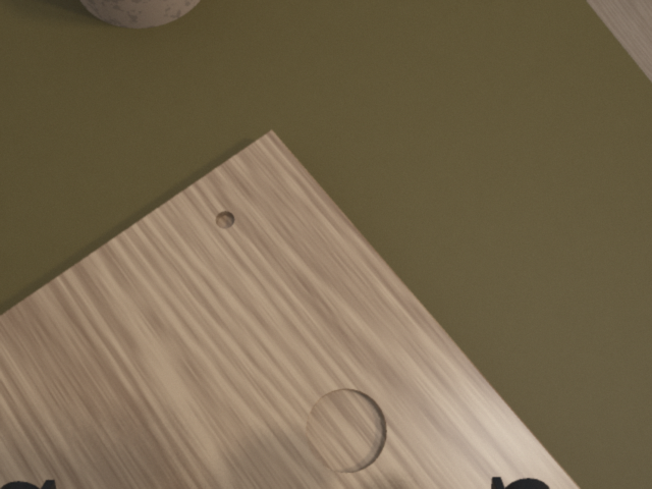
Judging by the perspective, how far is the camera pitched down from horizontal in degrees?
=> 71°.
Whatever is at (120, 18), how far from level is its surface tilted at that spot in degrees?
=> 88°.
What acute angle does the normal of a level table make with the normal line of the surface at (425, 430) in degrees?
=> 0°.
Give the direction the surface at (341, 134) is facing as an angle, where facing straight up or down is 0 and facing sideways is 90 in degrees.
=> 0°.
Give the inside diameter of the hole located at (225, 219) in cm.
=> 0.5 cm.
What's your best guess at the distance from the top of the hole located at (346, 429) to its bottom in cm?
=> 0.3 cm.
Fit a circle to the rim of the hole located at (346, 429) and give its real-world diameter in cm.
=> 2.1 cm.
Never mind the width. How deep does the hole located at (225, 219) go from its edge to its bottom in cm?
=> 0.3 cm.
